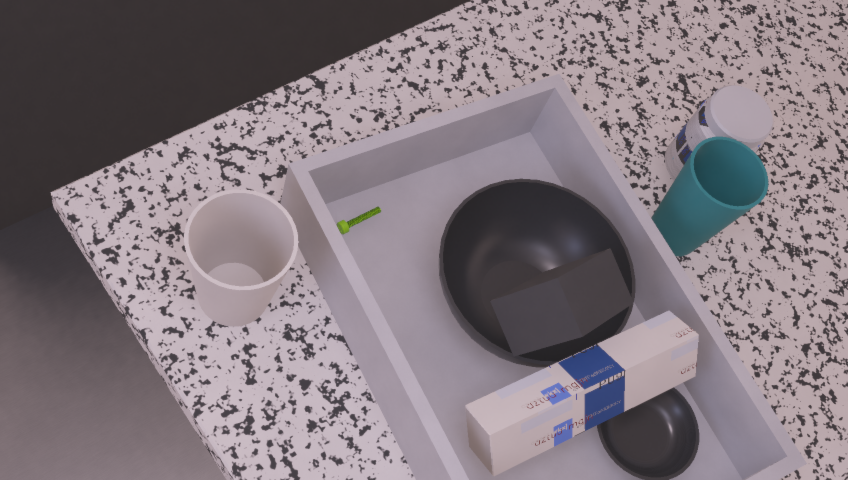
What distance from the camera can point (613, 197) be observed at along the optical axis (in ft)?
2.941

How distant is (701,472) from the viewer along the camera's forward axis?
34.04 inches

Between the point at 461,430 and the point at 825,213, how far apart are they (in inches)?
17.21

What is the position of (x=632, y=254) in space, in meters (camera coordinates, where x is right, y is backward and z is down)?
(0.177, -0.900, 0.012)

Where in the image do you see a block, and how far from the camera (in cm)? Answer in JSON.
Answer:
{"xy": [562, 303], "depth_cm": 76.6}

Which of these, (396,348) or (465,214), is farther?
(465,214)

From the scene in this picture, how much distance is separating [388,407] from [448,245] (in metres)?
0.143

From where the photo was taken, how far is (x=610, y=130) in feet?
3.301

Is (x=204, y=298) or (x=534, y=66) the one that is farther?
(x=534, y=66)

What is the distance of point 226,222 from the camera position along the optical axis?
2.646ft

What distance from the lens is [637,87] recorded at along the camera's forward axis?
1.037 m

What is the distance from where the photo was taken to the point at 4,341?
1.507 metres

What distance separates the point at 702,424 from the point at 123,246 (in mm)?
497

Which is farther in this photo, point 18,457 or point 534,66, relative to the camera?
point 18,457

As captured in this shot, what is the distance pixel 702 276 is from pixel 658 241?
0.108 metres

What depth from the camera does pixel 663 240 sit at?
2.858ft

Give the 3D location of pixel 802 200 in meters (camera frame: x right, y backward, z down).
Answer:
(0.364, -1.019, -0.038)

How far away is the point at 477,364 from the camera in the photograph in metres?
0.864
